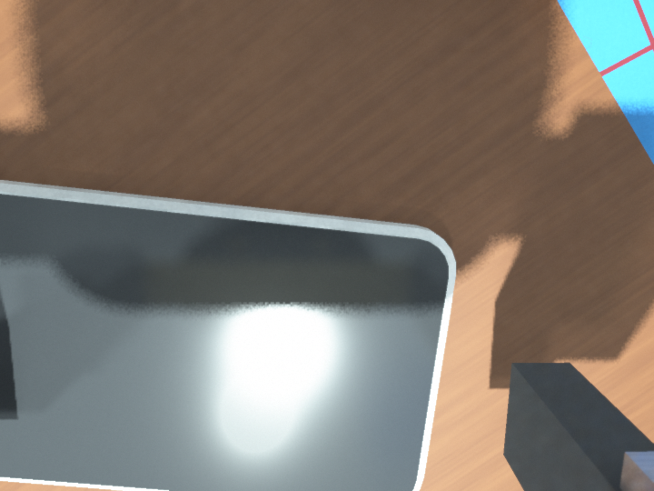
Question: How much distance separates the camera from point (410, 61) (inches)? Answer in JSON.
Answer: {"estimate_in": 5.0}

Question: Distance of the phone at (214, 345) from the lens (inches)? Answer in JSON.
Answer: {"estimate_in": 5.0}

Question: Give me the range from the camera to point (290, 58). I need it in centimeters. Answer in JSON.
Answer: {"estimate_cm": 12.5}

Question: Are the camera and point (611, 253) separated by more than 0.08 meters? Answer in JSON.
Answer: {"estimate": true}

